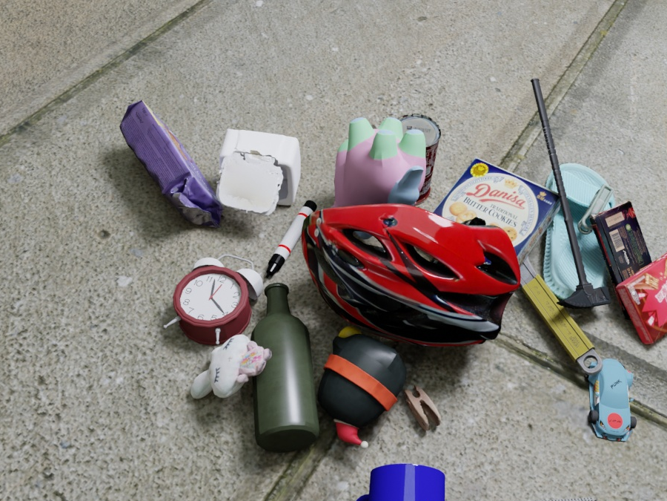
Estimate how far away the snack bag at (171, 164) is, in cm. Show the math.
Edge pixels: (128, 106), (214, 226)
True size ≈ 21.0 cm
Size in pixels = sqrt((214 - 128)^2 + (226 - 106)^2) = 148 px
Focal length ≈ 680 px
Depth = focal length * true size / size in pixels = 680 * 21.0 / 148 = 96.5 cm
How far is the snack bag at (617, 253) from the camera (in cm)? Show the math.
Edge pixels: (589, 218), (616, 295)
True size ≈ 11.2 cm
Size in pixels = sqrt((616 - 589)^2 + (295 - 218)^2) = 82 px
Depth = focal length * true size / size in pixels = 680 * 11.2 / 82 = 92.9 cm
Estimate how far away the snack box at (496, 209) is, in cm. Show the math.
Edge pixels: (457, 180), (544, 231)
True size ≈ 14.2 cm
Size in pixels = sqrt((544 - 457)^2 + (231 - 180)^2) = 101 px
Depth = focal length * true size / size in pixels = 680 * 14.2 / 101 = 95.6 cm
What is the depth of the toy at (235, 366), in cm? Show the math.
Edge pixels: (191, 397), (258, 345)
True size ≈ 9.7 cm
Size in pixels = sqrt((258 - 191)^2 + (397 - 345)^2) = 85 px
Depth = focal length * true size / size in pixels = 680 * 9.7 / 85 = 77.6 cm
